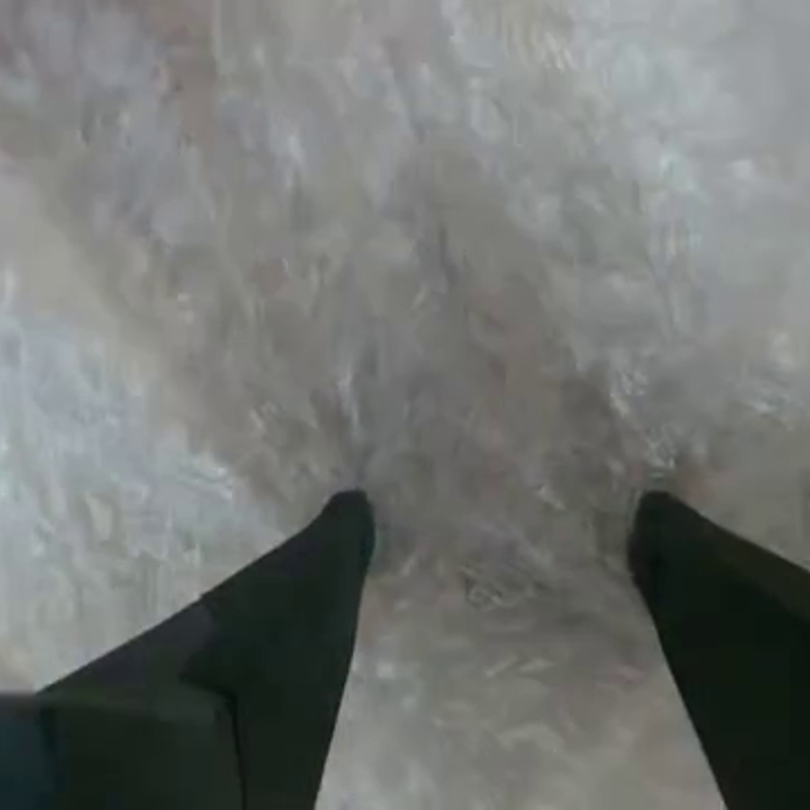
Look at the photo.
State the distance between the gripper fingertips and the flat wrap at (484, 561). 1.0 centimeters
